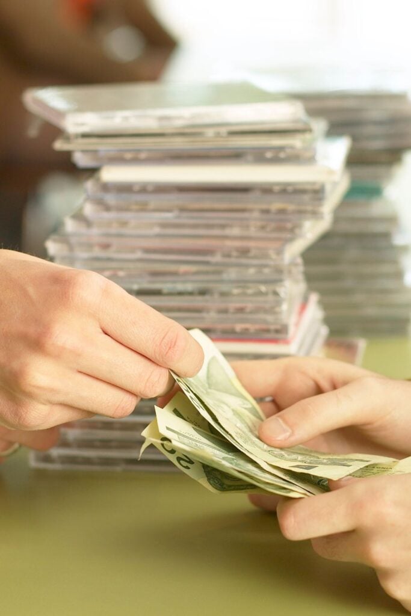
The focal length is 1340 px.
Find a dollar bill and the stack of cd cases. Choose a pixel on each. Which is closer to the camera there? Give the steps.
Dollar bill: pixel (251, 418), depth ≈ 64.7 cm
Stack of cd cases: pixel (194, 222), depth ≈ 74.4 cm
Compare the depths: 64.7 < 74.4
Closer to the camera: dollar bill
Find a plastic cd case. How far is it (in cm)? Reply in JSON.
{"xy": [186, 246], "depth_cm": 73.9}
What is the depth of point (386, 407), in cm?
63.9
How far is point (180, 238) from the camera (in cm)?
74.4
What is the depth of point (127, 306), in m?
0.589
